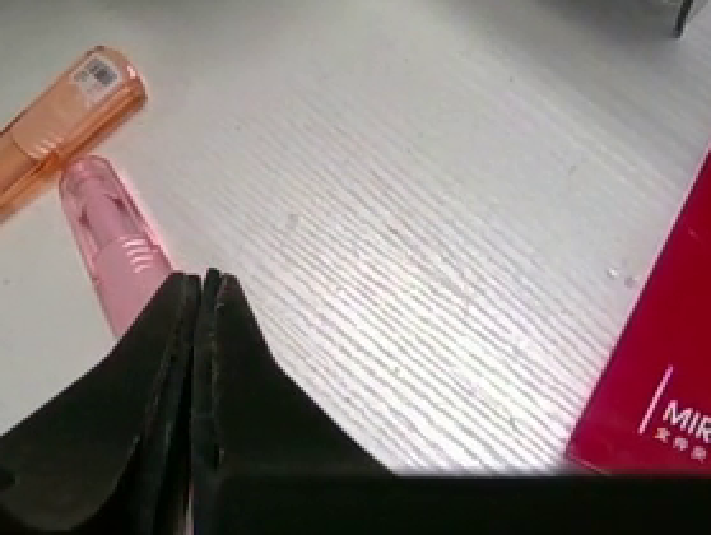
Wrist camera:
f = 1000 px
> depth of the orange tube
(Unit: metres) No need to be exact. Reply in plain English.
I'd say 0.34 m.
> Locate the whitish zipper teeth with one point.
I can't see the whitish zipper teeth here.
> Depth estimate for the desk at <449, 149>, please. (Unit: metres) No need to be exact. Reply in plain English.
0.34 m from the camera.
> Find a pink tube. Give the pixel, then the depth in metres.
<105, 238>, 0.33 m
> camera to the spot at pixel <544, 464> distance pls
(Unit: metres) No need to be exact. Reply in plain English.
Approximately 0.30 m.
